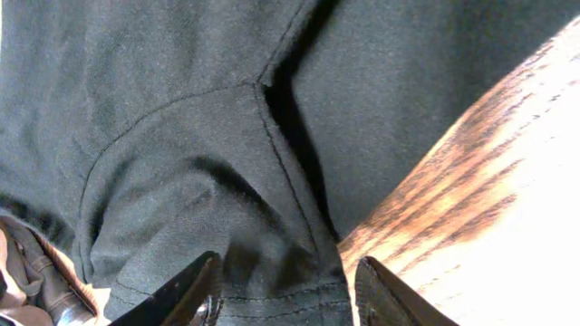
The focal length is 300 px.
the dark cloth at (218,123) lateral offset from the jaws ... Left 0.9 inches.
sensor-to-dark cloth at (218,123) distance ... 3.7 inches.
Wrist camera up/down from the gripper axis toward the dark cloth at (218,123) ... Up.
